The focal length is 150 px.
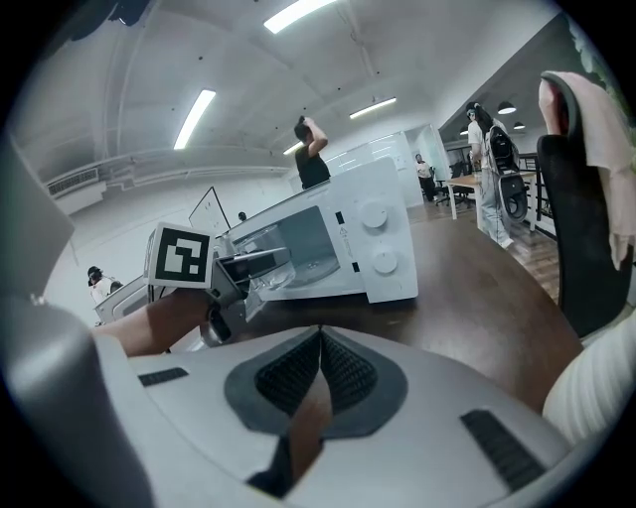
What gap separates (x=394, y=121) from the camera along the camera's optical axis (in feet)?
11.367

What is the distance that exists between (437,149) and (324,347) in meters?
5.832

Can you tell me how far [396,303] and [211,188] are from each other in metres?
2.181

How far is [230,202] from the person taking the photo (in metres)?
3.547

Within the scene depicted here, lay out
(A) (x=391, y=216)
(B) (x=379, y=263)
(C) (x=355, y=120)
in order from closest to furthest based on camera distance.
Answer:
1. (A) (x=391, y=216)
2. (B) (x=379, y=263)
3. (C) (x=355, y=120)

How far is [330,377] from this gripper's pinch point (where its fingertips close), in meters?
0.041

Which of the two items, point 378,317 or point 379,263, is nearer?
point 379,263

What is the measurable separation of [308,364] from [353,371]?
0.035 m

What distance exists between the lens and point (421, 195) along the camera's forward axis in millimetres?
4108

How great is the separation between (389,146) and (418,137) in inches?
41.08

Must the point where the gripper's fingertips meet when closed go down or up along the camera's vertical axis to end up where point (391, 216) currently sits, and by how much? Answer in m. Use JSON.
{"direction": "up", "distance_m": 0.108}

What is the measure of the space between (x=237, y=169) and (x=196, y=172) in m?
1.203

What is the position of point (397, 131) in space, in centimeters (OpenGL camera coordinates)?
(230.6, 378.2, -357.5)

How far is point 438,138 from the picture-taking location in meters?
3.153

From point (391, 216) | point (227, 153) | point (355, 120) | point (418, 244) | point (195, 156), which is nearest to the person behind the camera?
point (391, 216)

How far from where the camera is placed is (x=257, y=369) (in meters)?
0.054

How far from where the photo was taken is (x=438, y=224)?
53.7cm

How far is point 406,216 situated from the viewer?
200 millimetres

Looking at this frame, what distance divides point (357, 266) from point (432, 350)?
19.5cm

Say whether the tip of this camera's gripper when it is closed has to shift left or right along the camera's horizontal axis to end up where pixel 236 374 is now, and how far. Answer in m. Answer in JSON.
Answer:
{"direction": "left", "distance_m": 0.029}

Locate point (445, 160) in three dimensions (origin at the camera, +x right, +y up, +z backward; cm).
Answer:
(375.9, 286.0, -334.7)

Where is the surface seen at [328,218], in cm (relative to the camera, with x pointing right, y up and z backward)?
(1.2, 6.6, -27.5)

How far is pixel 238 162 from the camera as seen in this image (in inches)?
137.58

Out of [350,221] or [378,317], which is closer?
[350,221]

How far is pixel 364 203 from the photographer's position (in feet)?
0.692

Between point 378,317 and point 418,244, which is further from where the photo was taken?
point 418,244

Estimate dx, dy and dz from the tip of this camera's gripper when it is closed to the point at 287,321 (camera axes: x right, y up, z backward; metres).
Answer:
(-0.076, -0.111, -0.232)
